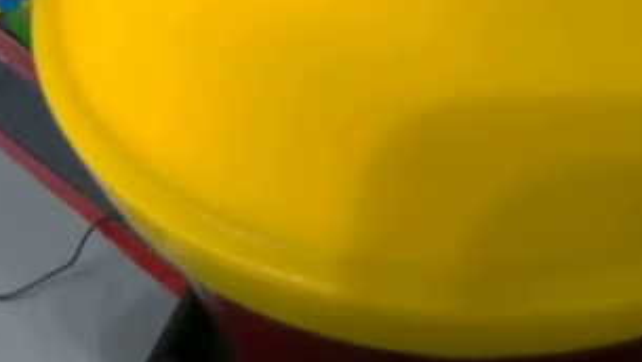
What's the z-distance of the spot at pixel (36, 148) from the camera?
It's roughly 4.4 ft from the lens.

What's the z-distance of the spot at pixel (68, 308) from the camera?
It's roughly 4.2 ft from the lens.

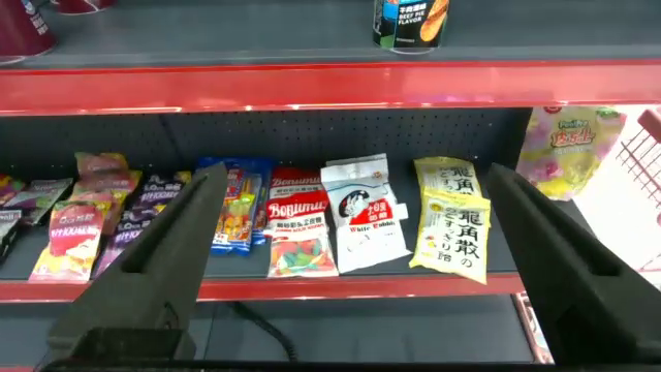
What's the z-distance of the dark can at (410, 24) from the camera?
It's roughly 0.9 ft from the lens.

What's the z-distance of the pale packet at (568, 145) from the camera?
It's roughly 2.2 ft from the lens.

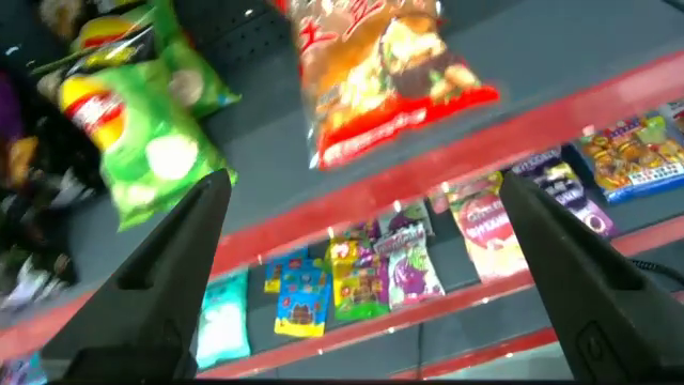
What's the z-distance of the red snack bag at (390, 74) from the camera?
It's roughly 1.0 ft from the lens.

What's the z-distance of the spot at pixel (249, 319) from the camera?
It's roughly 2.4 ft from the lens.

